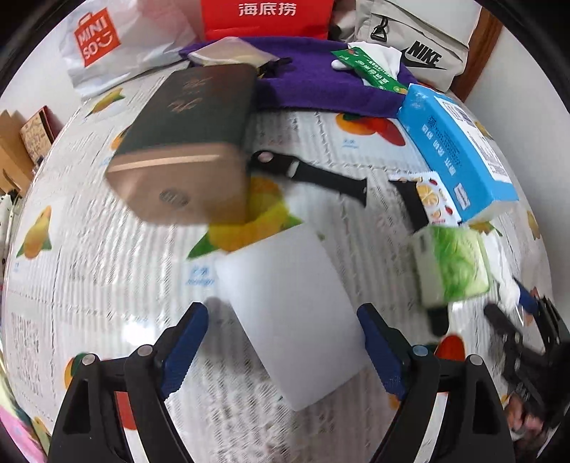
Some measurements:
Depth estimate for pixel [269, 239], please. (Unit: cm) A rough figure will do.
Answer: Maybe 11 cm.
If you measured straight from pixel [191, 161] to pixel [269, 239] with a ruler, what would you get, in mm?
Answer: It comes to 55 mm.
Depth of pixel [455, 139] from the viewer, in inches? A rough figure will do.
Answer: Depth: 5 in.
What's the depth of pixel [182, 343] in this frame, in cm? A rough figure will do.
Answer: 8 cm or so.
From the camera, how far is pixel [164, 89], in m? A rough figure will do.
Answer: It's 0.11 m away.
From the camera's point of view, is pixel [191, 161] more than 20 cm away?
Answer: no
